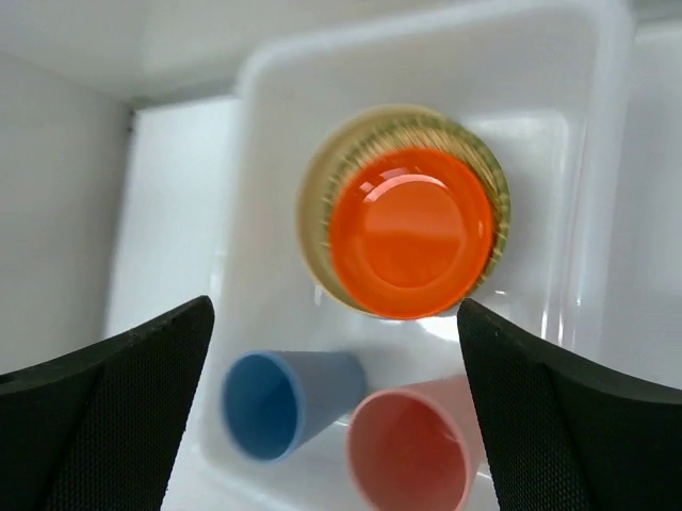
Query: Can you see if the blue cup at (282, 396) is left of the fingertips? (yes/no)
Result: yes
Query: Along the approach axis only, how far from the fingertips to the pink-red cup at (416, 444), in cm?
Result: around 0.7 centimeters
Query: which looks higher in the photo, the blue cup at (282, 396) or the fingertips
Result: the fingertips
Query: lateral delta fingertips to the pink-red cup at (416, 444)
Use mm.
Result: right: 53 millimeters
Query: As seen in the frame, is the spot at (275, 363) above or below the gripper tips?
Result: below
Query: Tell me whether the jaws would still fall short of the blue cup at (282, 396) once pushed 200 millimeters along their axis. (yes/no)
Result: no
